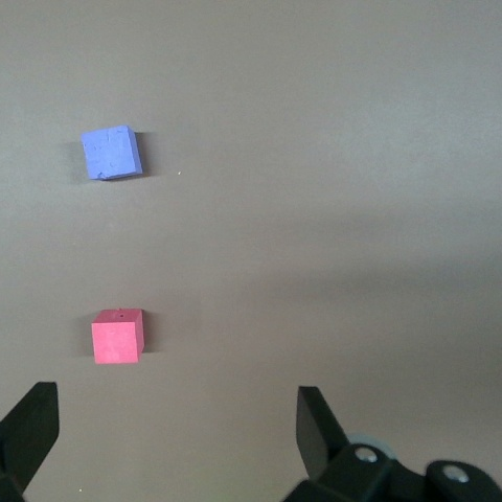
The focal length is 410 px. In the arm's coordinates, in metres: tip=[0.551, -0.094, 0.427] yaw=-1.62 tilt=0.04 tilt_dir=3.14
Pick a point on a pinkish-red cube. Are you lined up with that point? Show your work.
Pinkish-red cube: pixel (117, 336)
Spot straight below the gripper: (196, 262)
Offset right in the image ≈ -0.110 m
Offset up in the image ≈ -0.092 m
Image right, in the arm's axes = (cos(yaw), sin(yaw)) = (cos(-1.62), sin(-1.62)) = (-0.049, -0.999)
Image up, in the arm's axes = (-sin(yaw), cos(yaw)) = (0.999, -0.049)
Move = offset right × image right + offset up × image up = -0.110 × (-0.049, -0.999) + (-0.092) × (0.999, -0.049) = (-0.087, 0.114) m
Target = tip + move = (0.551, -0.094) + (-0.087, 0.114) = (0.464, 0.020) m
Distance to move = √((-0.087)² + 0.114²) = 0.143 m
Lined up (within 0.02 m)? 0.143 ≥ 0.02, so no
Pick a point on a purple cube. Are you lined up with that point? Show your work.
Purple cube: pixel (111, 153)
Spot straight below the gripper: (196, 262)
Offset right in the image ≈ -0.104 m
Offset up in the image ≈ 0.150 m
Image right, in the arm's axes = (cos(yaw), sin(yaw)) = (cos(-1.62), sin(-1.62)) = (-0.049, -0.999)
Image up, in the arm's axes = (-sin(yaw), cos(yaw)) = (0.999, -0.049)
Move = offset right × image right + offset up × image up = -0.104 × (-0.049, -0.999) + 0.150 × (0.999, -0.049) = (0.155, 0.097) m
Target = tip + move = (0.551, -0.094) + (0.155, 0.097) = (0.706, 0.003) m
Distance to move = √(0.155² + 0.097²) = 0.183 m
Lined up (within 0.02 m)? 0.183 ≥ 0.02, so no
